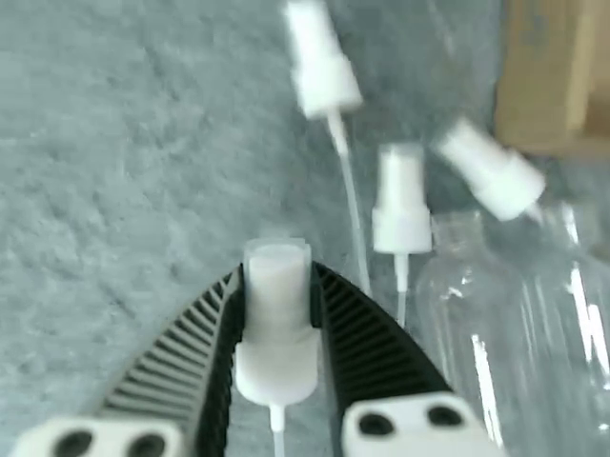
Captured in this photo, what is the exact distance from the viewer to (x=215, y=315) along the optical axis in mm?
109

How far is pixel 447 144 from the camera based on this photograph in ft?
0.557

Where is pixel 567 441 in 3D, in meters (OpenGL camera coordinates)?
(0.119, -0.095, -0.193)

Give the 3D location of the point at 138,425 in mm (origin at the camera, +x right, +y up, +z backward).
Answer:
(-28, -33, -74)

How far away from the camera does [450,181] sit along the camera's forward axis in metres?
0.185

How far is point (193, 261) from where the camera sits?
18.6cm

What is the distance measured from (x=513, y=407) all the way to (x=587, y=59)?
0.475ft

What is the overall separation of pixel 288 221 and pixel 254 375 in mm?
73

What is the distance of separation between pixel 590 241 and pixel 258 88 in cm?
15.9

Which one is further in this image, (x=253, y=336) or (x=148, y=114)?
(x=148, y=114)

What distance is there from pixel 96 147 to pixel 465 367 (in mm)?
186

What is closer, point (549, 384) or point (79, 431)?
point (79, 431)

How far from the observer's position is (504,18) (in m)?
0.171

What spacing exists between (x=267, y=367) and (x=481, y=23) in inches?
6.48

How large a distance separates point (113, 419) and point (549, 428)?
0.634 ft

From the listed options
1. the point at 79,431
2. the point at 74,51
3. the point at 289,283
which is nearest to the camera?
the point at 79,431

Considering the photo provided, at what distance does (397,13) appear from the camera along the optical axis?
0.183 metres

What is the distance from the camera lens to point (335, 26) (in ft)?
0.599

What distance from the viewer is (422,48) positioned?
0.603ft

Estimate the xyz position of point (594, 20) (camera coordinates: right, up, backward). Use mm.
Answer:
(86, 62, -127)

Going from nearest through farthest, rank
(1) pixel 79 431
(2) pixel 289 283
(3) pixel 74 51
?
(1) pixel 79 431, (2) pixel 289 283, (3) pixel 74 51

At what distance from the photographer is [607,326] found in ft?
0.627

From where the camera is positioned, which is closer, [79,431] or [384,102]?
[79,431]
